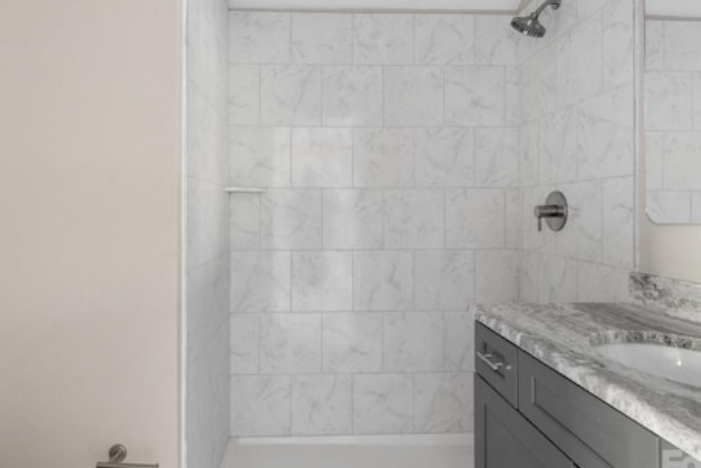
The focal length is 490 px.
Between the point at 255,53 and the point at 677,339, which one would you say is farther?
the point at 255,53

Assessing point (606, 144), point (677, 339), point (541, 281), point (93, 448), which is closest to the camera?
point (677, 339)

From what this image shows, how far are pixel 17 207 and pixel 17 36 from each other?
526 millimetres

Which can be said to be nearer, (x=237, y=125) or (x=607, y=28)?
(x=607, y=28)

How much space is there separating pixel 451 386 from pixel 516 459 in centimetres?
137

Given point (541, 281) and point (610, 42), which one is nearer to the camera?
point (610, 42)

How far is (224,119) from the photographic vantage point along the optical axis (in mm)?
2318

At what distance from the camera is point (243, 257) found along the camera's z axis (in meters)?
2.52

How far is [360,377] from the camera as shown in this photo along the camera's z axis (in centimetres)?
262

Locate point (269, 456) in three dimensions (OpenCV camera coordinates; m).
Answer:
(-0.40, 1.09, 2.45)

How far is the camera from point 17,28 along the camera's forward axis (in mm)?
1435

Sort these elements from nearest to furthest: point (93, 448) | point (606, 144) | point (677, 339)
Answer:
point (677, 339)
point (93, 448)
point (606, 144)

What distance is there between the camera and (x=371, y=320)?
2.60m

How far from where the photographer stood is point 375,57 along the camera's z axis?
2.52 meters

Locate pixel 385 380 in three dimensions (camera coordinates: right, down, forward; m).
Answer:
(0.18, 0.76, 2.63)

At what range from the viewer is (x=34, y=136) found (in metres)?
1.46

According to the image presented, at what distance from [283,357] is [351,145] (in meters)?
1.15

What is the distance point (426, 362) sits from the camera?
8.67 feet

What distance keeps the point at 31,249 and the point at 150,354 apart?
49 cm

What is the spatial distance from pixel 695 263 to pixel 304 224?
64.2 inches

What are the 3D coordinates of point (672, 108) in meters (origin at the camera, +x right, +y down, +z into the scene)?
(0.95, -0.37, 1.50)

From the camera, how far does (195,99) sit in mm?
1671

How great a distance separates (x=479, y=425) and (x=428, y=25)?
75.8 inches
